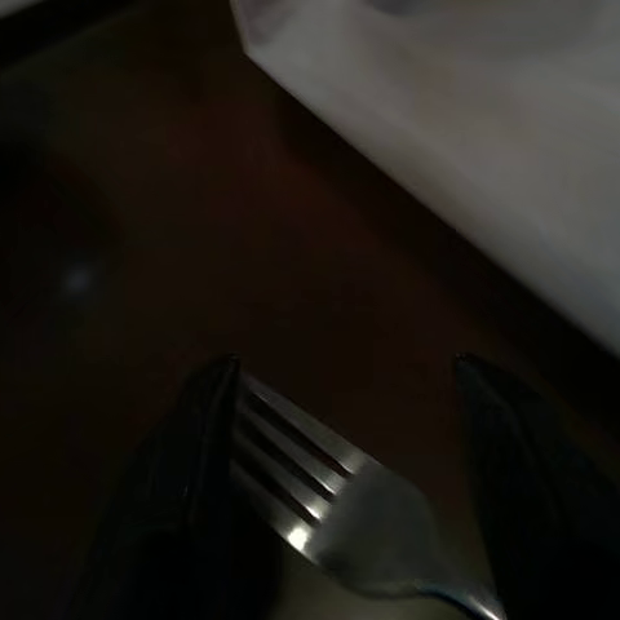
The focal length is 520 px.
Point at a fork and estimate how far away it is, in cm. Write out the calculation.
Position in the image: (355, 503)
Edge pixels: (323, 570), (391, 470)
Apparent size = √((391 − 323)² + (570 − 470)²) = 121 px
Actual size ≈ 2.3 cm
Distance = focal length × actual size / apparent size = 520 × 2.3 / 121 = 9.9 cm
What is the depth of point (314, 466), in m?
0.110
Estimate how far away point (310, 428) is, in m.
0.110
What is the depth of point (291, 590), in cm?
9.7
